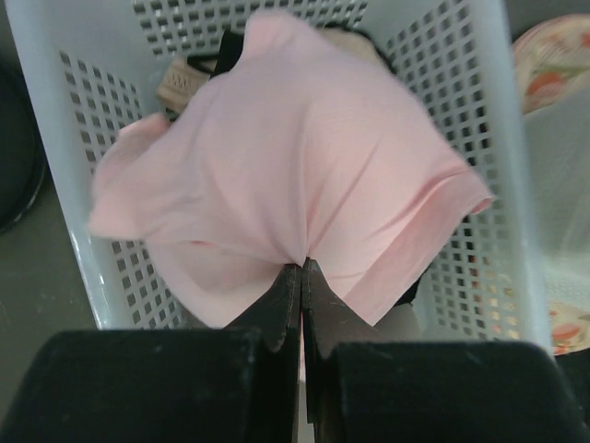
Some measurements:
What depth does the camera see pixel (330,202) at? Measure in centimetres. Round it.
Looks like 15 cm.

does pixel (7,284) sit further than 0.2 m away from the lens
Yes

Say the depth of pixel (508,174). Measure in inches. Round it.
It's 9 in away.

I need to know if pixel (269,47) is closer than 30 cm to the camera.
Yes

